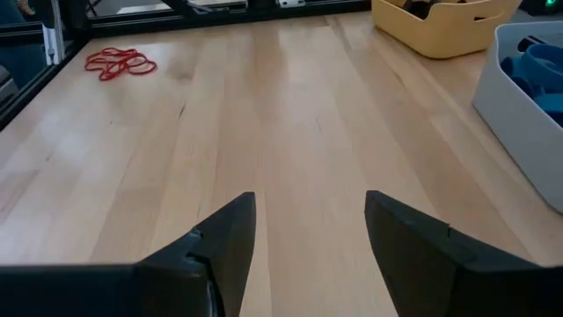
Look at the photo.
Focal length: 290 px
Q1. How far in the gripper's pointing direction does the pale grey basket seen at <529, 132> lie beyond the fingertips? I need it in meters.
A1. roughly 0.140 m

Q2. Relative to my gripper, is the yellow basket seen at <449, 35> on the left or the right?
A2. right

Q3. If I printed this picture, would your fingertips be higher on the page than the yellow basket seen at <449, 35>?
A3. no

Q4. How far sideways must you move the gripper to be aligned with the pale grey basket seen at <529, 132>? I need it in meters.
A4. 0.200 m right

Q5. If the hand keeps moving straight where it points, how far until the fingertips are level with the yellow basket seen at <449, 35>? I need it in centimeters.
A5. roughly 31.9 cm

